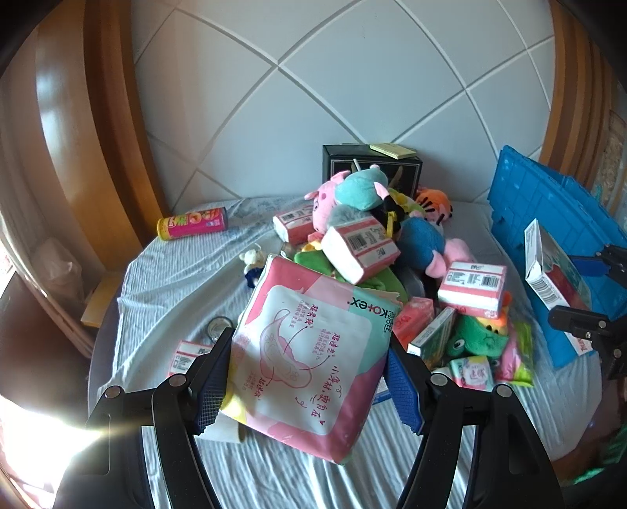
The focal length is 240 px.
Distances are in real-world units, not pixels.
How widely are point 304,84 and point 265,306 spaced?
2.304 ft

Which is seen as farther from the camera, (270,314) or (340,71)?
(340,71)

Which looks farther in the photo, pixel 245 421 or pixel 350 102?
pixel 350 102

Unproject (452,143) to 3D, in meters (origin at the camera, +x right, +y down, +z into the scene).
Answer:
(0.502, -0.436, 0.657)

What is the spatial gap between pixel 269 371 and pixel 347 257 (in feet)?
0.923

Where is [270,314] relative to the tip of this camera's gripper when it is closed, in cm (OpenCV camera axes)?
(-1.7, -1.5, -2.8)

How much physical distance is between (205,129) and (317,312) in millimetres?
770

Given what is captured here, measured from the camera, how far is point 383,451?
27.9 cm

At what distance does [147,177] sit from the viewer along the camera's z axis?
607 mm

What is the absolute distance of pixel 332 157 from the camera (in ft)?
1.960

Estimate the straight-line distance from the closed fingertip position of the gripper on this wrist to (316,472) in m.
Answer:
0.293

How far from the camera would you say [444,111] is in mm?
577

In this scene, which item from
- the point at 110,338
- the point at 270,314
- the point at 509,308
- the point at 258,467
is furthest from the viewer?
the point at 509,308

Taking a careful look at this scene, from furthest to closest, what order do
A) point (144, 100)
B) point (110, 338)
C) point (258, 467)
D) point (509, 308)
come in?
point (144, 100)
point (509, 308)
point (110, 338)
point (258, 467)

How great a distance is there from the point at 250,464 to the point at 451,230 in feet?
2.565

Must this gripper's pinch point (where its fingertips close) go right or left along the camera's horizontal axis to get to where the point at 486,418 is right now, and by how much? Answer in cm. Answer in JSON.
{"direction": "right", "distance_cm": 6.1}

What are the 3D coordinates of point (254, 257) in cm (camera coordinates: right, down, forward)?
(-12.0, -2.4, 52.3)

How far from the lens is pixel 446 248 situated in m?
0.435

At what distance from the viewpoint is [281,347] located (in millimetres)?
96

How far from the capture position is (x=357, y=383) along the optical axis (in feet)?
0.296

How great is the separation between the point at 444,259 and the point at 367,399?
427mm

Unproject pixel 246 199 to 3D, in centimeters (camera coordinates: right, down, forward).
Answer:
(-21.4, -23.3, 78.4)

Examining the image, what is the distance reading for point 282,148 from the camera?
69.5cm

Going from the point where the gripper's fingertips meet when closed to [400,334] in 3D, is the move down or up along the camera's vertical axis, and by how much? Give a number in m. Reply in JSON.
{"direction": "down", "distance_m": 0.059}

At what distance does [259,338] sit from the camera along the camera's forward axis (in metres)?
0.098

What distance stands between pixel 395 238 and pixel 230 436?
464 mm

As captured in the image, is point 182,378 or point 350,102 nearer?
point 182,378
